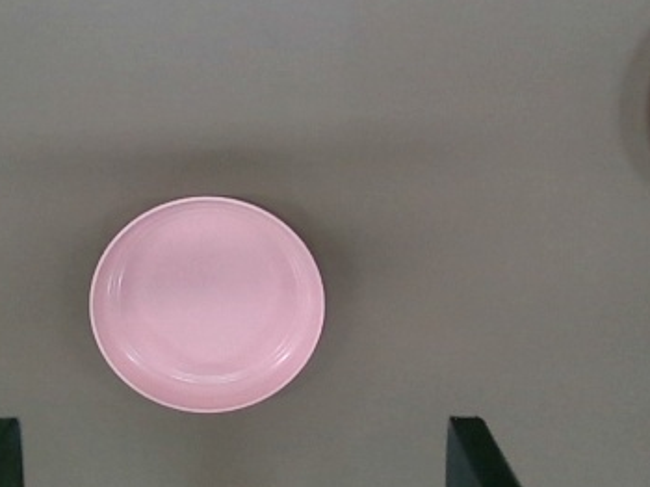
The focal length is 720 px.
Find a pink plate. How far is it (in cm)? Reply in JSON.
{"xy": [208, 309], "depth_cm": 63.4}
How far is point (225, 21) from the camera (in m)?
0.578
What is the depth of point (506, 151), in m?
0.617
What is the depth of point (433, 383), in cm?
66.8
